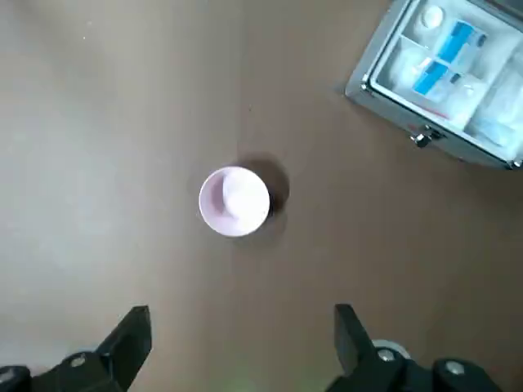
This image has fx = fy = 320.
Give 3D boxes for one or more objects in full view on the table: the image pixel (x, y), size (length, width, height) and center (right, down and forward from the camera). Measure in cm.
1. white cup: [234, 202]; [11.8, 11.5, 3.2]; [-4.6, 1.0, 56.3] cm

